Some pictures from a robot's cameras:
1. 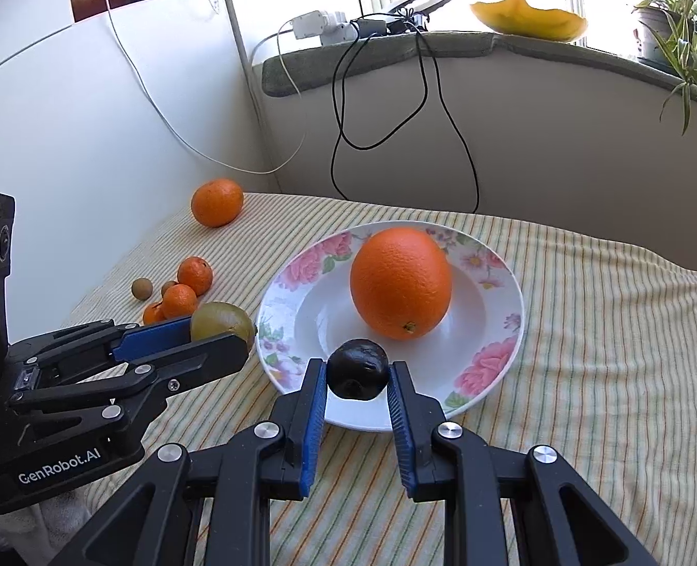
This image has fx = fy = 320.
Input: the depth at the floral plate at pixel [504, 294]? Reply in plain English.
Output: About 7.4 in.
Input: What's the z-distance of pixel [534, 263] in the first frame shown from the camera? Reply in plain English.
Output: Estimated at 9.4 in.
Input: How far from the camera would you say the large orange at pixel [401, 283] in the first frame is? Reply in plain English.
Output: I'd estimate 6.7 in.
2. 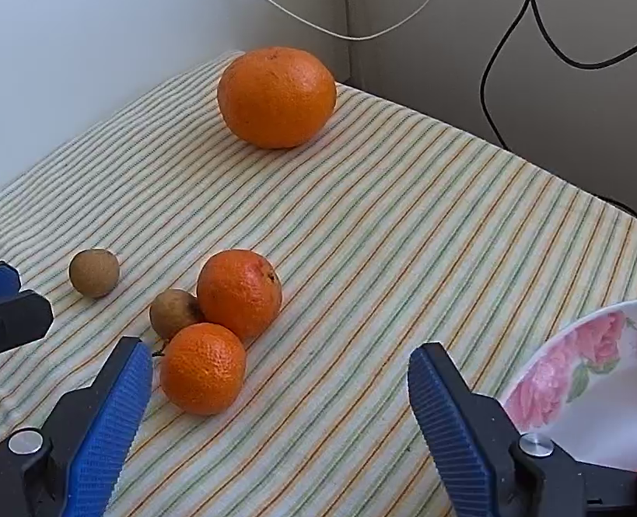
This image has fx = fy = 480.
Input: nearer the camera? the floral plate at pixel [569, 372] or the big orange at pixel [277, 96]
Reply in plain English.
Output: The floral plate sits closer.
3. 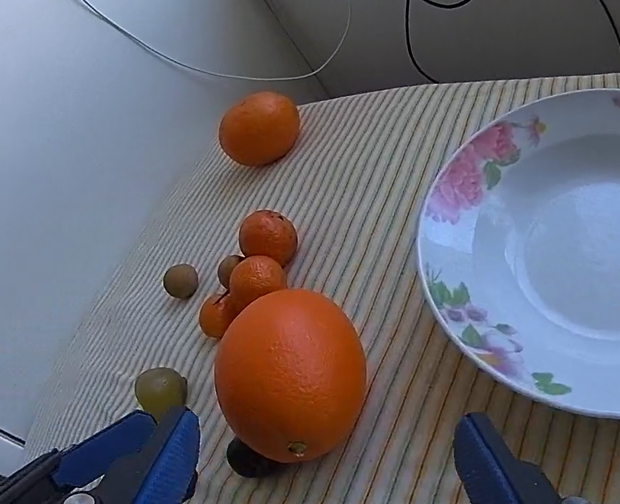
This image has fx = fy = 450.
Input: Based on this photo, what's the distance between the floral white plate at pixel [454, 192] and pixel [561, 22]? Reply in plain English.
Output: Looks like 13.5 in.
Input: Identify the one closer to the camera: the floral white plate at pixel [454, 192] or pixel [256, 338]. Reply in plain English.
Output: Pixel [256, 338] is closer to the camera.
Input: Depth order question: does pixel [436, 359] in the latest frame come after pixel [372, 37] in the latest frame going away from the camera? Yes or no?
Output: No.
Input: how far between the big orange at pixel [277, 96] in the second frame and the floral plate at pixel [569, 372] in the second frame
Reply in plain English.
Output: Just about 8.0 in.
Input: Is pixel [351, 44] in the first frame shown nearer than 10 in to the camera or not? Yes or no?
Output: No.
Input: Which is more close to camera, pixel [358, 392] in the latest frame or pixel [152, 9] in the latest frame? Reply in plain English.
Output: Pixel [358, 392] in the latest frame is closer to the camera.
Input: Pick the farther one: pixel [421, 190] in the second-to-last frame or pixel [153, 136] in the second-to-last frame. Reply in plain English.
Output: The more distant is pixel [153, 136] in the second-to-last frame.
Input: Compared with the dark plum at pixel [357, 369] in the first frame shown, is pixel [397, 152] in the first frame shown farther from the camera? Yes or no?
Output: Yes.
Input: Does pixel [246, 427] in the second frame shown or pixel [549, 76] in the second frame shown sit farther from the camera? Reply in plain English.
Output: Pixel [549, 76] in the second frame shown is farther.
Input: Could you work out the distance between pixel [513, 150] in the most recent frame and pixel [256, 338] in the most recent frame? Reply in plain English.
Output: ~6.3 in
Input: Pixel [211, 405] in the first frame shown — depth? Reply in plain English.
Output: Somewhere near 7.7 in.
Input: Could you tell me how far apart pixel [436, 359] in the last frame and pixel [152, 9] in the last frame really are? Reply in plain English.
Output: That's roughly 18.6 in.
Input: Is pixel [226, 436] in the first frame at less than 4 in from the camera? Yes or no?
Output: No.
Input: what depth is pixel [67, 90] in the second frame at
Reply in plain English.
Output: The depth is 12.0 in.
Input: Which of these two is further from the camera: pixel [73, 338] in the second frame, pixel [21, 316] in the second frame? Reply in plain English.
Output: Pixel [73, 338] in the second frame is deeper.
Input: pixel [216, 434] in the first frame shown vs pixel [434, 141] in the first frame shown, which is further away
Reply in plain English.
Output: pixel [434, 141] in the first frame shown
